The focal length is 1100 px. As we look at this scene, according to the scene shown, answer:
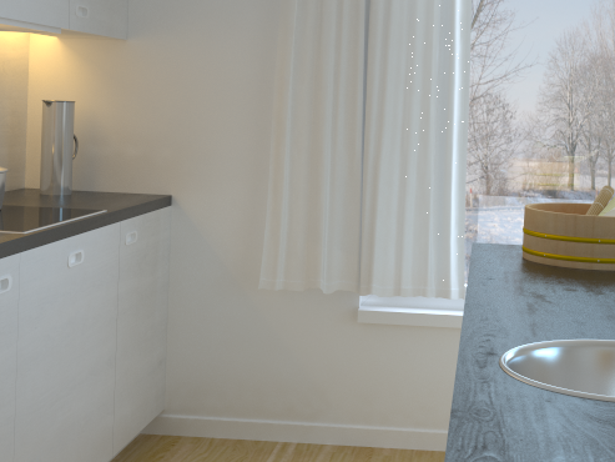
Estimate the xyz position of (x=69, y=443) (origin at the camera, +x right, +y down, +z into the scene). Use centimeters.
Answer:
(-72, 64, 354)

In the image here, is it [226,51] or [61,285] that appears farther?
[226,51]

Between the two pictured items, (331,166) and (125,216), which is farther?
(331,166)

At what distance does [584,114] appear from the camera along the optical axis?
423 cm

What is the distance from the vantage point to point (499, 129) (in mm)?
4291

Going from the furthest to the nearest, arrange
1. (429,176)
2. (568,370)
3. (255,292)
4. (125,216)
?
(255,292), (429,176), (125,216), (568,370)

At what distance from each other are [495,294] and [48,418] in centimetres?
156

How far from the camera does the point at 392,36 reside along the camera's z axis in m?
4.13

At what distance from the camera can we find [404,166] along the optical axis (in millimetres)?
4172

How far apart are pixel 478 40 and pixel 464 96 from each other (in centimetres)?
25

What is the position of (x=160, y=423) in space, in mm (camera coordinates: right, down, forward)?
(-572, 755, 4543)

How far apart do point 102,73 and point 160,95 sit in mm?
245

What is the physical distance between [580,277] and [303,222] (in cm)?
179

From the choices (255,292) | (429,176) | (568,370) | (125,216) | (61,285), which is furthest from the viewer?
(255,292)

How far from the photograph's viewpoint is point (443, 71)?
4.17 m

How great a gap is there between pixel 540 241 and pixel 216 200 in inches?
72.5

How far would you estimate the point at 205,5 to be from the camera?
4.33 metres

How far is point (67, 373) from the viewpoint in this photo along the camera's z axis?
3.48 meters

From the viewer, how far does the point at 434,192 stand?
13.8 feet

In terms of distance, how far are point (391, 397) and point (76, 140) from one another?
158cm

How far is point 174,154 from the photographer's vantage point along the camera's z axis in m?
4.42

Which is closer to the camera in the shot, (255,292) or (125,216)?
(125,216)

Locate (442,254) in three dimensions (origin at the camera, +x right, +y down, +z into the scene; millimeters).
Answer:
(513, 88, 4198)
